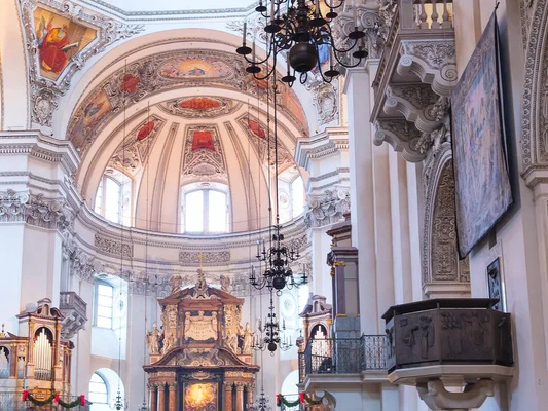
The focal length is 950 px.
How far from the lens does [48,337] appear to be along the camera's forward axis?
74.3 feet

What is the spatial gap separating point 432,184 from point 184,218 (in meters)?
21.1

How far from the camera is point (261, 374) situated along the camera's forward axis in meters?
28.6

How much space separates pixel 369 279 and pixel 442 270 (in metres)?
2.78

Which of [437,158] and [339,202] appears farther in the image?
[339,202]

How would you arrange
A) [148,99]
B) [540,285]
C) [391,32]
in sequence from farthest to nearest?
1. [148,99]
2. [391,32]
3. [540,285]

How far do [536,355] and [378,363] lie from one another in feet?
20.3

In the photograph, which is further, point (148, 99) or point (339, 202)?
point (148, 99)

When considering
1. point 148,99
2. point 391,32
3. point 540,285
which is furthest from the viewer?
point 148,99

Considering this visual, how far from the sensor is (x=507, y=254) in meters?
8.14

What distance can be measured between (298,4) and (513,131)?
9.14ft

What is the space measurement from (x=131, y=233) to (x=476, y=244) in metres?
22.1

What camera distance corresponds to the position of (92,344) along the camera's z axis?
28.5m

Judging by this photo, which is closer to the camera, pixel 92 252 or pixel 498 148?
pixel 498 148

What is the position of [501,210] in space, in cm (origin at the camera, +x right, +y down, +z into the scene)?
(191, 4, 799)

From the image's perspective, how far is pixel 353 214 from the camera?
15197 millimetres

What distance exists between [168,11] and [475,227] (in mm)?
17955

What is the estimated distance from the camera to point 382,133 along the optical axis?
11744 millimetres

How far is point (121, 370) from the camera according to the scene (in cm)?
2896

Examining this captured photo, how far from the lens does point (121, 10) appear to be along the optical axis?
25.2 metres

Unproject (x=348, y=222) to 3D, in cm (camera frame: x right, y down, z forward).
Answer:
(130, 30, 1672)

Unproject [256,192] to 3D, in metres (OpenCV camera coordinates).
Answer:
(-0.57, -0.42, 31.19)

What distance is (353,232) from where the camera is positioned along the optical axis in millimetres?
15268
